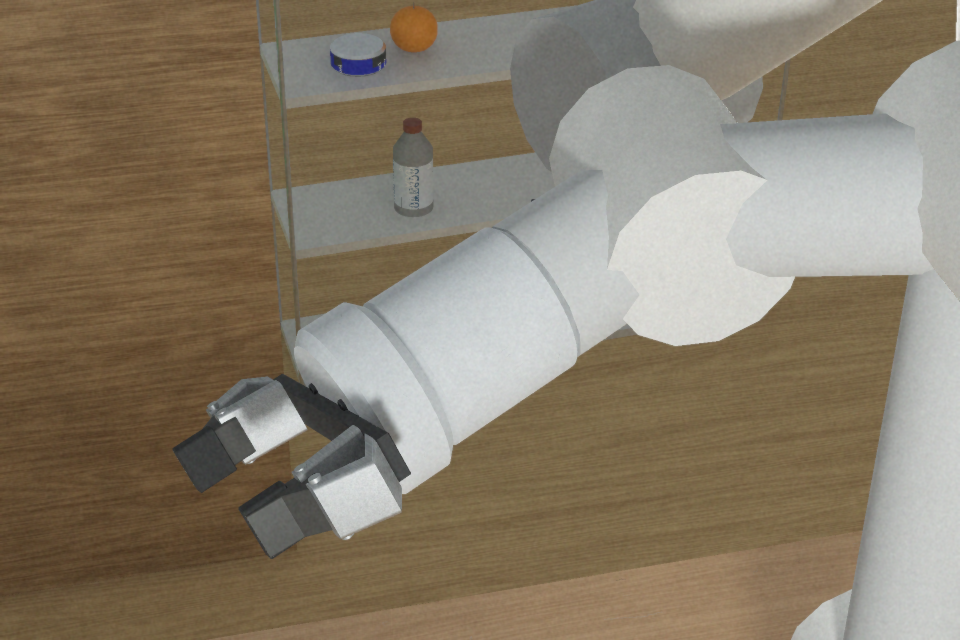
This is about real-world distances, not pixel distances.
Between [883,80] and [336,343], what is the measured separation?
326.0 cm

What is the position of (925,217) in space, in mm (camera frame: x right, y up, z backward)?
(155, 36, -563)

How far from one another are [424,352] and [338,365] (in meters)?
0.031

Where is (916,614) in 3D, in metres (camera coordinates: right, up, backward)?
(0.181, -0.122, -0.670)

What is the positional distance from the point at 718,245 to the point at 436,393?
0.398ft

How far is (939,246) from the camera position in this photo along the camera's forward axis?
558 mm

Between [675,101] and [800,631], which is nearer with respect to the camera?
[675,101]

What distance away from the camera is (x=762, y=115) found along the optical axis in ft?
11.490

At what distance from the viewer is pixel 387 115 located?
11.424 ft

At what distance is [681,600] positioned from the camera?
1.061 meters

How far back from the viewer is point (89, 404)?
2.154 m

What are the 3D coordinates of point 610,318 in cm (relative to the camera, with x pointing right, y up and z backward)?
(4.9, 0.1, -61.1)

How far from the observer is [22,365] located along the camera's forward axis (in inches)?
82.39

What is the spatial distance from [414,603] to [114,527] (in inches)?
17.30

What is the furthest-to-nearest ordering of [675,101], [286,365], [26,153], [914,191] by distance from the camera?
[286,365] → [26,153] → [675,101] → [914,191]

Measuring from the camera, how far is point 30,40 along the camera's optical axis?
1.841 meters

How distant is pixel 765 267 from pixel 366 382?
0.160 m

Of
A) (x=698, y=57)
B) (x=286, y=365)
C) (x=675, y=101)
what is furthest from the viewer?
(x=286, y=365)

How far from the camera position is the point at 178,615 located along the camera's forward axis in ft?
7.514

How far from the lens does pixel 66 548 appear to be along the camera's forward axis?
228.8cm

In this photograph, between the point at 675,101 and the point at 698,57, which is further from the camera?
the point at 698,57

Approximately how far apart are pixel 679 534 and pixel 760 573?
4.490ft

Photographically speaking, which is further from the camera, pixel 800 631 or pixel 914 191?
pixel 800 631
